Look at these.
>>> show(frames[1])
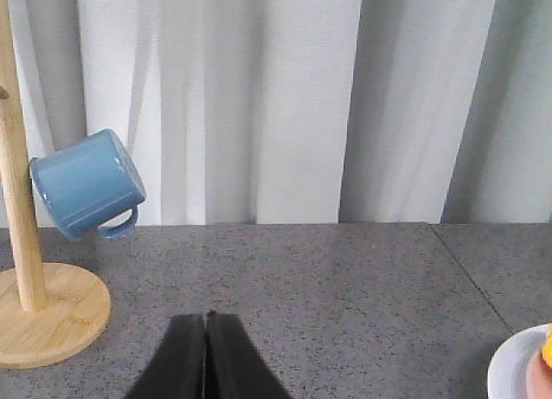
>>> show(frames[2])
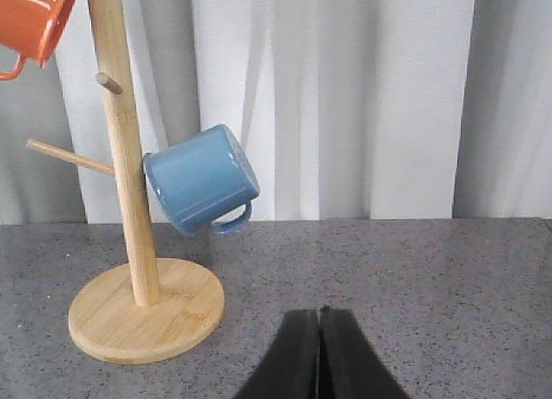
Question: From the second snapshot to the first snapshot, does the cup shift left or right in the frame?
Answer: left

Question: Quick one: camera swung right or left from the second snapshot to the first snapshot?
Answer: right

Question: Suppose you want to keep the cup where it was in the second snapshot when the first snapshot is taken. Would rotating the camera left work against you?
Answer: no

